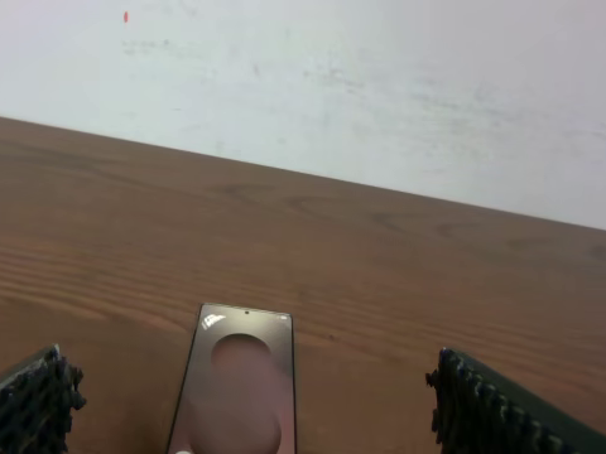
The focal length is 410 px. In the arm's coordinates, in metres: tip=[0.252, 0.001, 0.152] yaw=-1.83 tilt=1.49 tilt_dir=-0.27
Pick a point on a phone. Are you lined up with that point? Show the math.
Phone: pixel (234, 415)
Spot straight below the gripper: below the picture
Offset right in the picture ≈ 0.012 m
Offset up in the picture ≈ 0.102 m
Picture right, in the arm's axes = (cos(yaw), sin(yaw)) = (cos(-1.83), sin(-1.83)) = (-0.256, -0.967)
Picture up, in the arm's axes = (-sin(yaw), cos(yaw)) = (0.967, -0.256)
Move = offset right · picture right + offset up · picture up = 0.012 · (-0.256, -0.967) + 0.102 · (0.967, -0.256) = (0.096, -0.038) m
Target = tip + move = (0.252, 0.001) + (0.096, -0.038) = (0.348, -0.037) m
Length of the move = √(0.096² + (-0.038)²) = 0.103 m
Lined up (within 0.02 m)? 0.103 ≥ 0.02, so no
